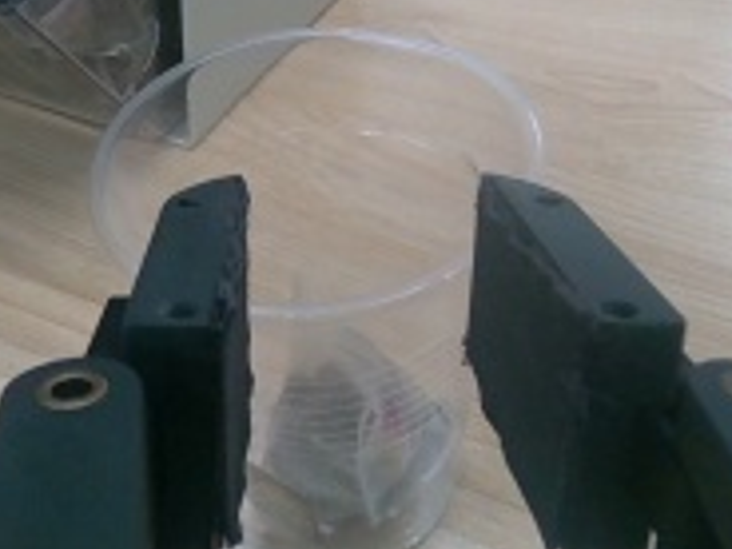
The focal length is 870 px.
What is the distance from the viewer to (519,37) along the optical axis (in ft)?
1.04

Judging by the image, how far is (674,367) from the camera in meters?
0.08

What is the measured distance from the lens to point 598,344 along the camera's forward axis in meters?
0.08

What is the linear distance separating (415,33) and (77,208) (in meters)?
0.14

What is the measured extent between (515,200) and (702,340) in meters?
0.14

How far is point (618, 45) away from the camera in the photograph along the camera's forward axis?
31.2cm

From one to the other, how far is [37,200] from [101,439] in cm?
22.6

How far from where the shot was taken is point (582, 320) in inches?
3.03

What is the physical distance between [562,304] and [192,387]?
3.4 centimetres

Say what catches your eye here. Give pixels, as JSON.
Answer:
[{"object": "clear plastic cup", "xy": [344, 145]}]

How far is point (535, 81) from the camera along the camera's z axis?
0.30 m

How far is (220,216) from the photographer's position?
95 millimetres

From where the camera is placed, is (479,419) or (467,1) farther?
(467,1)

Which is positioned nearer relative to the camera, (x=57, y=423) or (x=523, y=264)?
(x=57, y=423)

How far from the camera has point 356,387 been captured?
0.12 meters

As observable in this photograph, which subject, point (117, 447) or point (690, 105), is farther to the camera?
point (690, 105)

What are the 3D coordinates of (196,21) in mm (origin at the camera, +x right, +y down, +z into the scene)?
(-53, -79, 263)

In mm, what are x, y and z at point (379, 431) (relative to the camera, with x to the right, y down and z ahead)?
(2, 25, 140)
